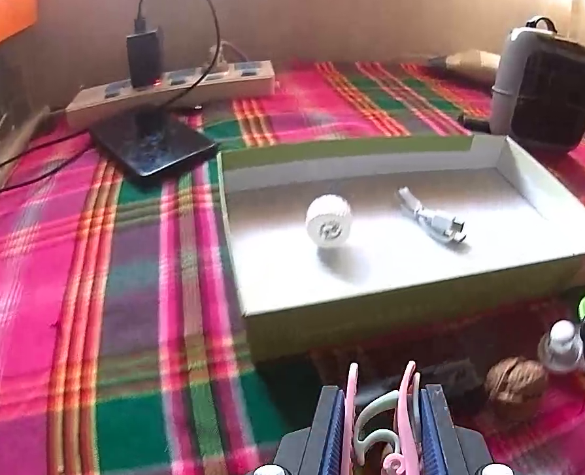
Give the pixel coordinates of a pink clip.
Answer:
(378, 440)

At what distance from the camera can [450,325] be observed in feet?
0.651

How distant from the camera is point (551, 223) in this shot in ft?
0.871

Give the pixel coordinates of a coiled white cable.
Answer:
(436, 221)

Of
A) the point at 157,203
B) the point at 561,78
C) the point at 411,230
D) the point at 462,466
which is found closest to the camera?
the point at 462,466

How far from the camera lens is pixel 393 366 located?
18.2 centimetres

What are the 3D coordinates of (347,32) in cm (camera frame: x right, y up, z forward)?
(7.0, 32.8, 58.0)

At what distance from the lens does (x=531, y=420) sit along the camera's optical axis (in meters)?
0.152

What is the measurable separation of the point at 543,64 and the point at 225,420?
392 mm

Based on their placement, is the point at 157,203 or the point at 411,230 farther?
the point at 157,203

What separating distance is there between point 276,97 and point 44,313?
1.103ft

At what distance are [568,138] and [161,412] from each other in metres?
0.439

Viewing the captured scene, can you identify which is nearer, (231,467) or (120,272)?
(231,467)

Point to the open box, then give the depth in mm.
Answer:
(570, 261), 194 mm

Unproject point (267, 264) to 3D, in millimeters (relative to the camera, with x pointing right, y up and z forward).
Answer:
(-15, -15, 235)

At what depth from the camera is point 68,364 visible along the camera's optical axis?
0.186 m

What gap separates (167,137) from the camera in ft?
1.157

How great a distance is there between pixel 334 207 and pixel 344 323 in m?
0.078

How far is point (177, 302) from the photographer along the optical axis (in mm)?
217

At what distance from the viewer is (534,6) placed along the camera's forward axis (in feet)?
1.864

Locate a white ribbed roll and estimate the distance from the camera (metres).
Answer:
(329, 221), 0.233 metres
